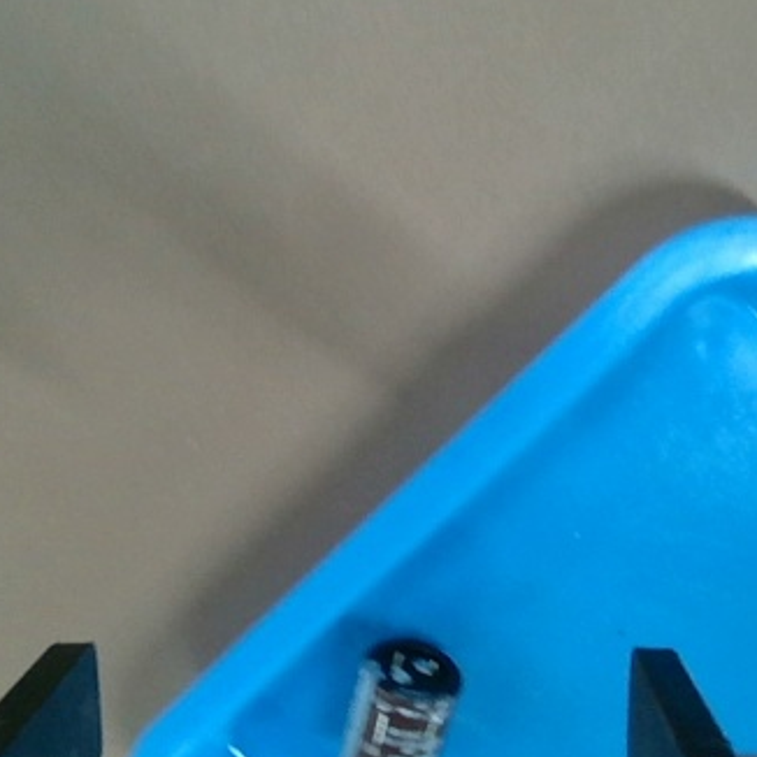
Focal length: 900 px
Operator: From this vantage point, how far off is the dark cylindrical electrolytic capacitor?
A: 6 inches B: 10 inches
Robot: B: 10 inches
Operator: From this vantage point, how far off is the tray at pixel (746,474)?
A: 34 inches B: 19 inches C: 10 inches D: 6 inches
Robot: C: 10 inches
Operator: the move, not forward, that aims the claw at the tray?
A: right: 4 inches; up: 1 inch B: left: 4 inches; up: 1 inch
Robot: A: right: 4 inches; up: 1 inch
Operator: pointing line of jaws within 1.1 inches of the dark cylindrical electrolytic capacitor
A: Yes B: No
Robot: B: No
